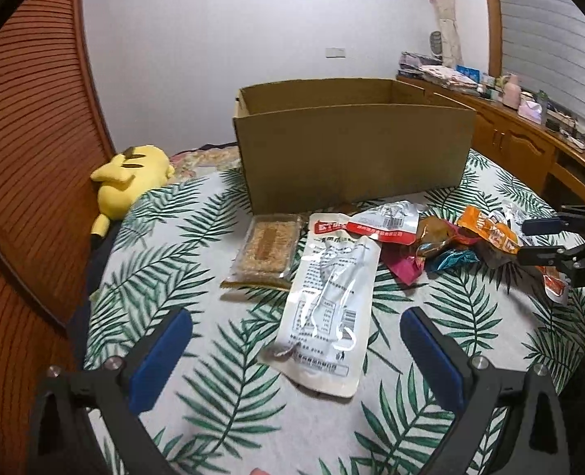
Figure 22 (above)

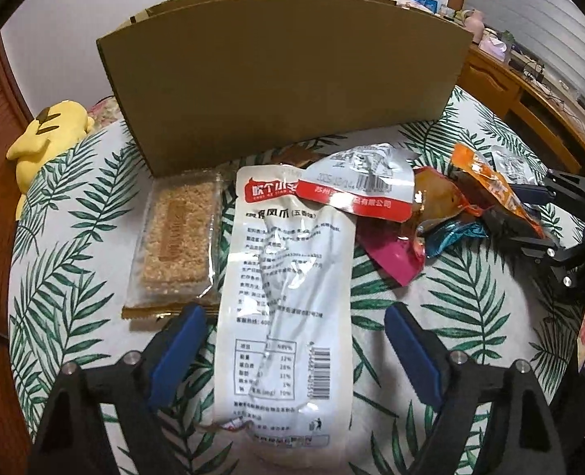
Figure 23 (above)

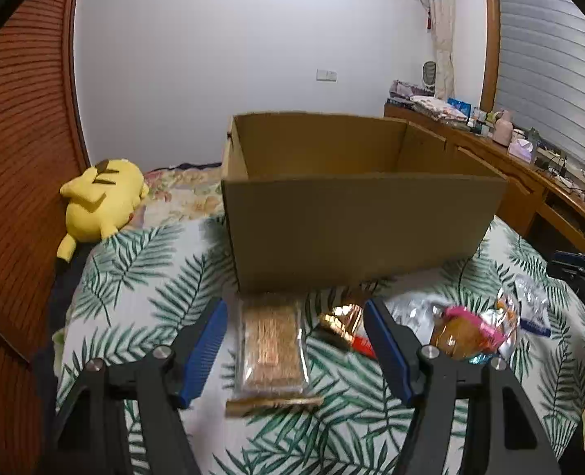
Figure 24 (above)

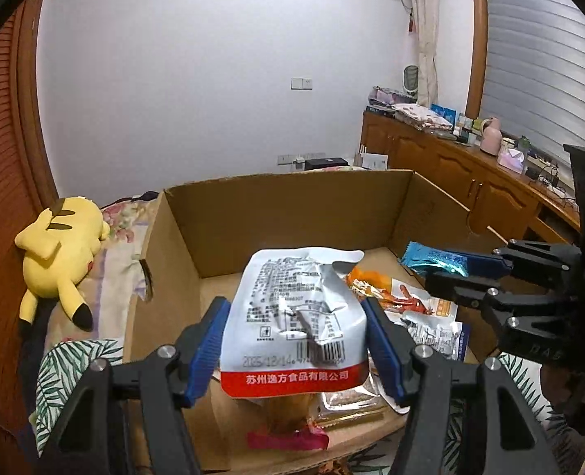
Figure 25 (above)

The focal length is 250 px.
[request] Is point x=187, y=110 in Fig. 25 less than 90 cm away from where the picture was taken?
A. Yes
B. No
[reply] B
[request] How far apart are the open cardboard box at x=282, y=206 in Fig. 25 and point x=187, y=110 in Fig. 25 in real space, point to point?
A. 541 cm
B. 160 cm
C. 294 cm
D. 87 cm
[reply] B
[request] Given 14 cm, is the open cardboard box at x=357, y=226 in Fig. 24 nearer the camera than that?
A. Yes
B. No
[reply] B
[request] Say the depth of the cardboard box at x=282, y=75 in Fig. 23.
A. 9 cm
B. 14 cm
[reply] B
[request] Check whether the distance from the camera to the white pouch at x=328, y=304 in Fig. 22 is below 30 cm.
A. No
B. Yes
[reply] B
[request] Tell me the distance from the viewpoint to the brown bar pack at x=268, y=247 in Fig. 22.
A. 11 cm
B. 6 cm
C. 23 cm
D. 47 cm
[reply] C
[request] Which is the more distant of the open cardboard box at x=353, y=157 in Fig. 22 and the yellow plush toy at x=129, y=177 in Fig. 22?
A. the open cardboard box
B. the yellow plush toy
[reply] B
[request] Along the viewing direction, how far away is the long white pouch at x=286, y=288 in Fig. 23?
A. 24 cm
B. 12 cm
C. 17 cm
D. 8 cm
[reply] B
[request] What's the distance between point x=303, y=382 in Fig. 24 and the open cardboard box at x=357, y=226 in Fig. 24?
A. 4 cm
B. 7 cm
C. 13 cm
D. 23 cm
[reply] C
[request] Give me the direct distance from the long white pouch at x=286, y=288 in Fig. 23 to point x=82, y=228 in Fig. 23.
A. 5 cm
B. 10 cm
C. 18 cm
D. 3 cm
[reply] C
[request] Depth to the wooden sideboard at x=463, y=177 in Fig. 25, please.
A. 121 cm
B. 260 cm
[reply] A
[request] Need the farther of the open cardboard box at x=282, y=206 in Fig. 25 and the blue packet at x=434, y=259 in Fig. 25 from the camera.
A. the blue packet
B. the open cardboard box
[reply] B
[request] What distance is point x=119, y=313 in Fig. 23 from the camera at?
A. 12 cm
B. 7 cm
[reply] A
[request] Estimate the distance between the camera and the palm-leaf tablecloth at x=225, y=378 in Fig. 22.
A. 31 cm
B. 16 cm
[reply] B
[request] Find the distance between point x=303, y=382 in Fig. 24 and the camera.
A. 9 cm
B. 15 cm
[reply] B
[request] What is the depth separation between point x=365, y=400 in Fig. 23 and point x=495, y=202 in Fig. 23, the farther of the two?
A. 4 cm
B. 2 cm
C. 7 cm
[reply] A
